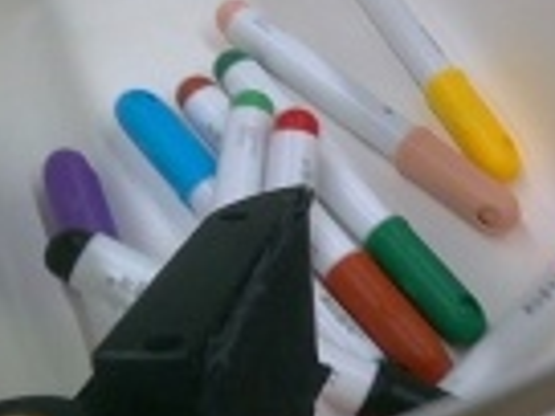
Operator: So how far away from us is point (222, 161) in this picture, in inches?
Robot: 11.1
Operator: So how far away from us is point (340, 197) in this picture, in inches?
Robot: 11.3
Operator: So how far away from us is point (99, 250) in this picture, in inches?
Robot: 10.8
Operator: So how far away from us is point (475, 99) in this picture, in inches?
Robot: 12.0
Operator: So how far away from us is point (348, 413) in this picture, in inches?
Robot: 10.3
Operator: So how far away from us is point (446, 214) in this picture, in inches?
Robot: 11.8
